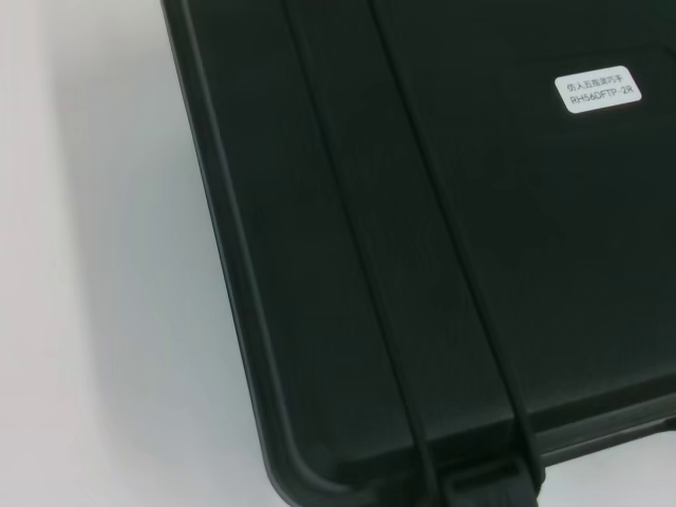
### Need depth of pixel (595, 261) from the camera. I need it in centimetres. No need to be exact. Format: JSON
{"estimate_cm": 19}

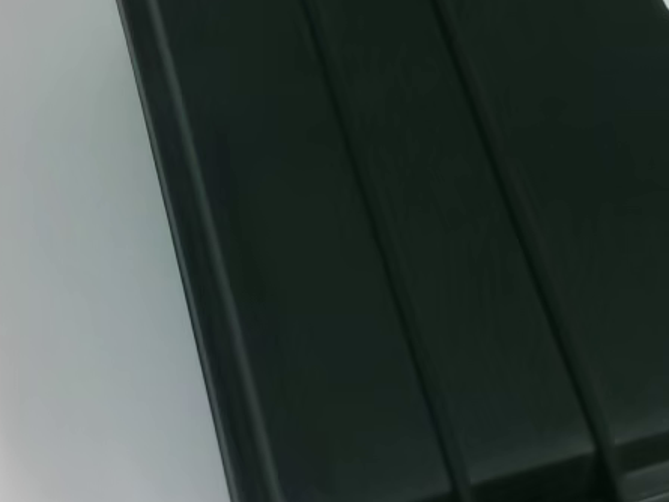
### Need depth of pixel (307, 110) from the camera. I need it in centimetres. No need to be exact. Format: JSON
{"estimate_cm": 19}

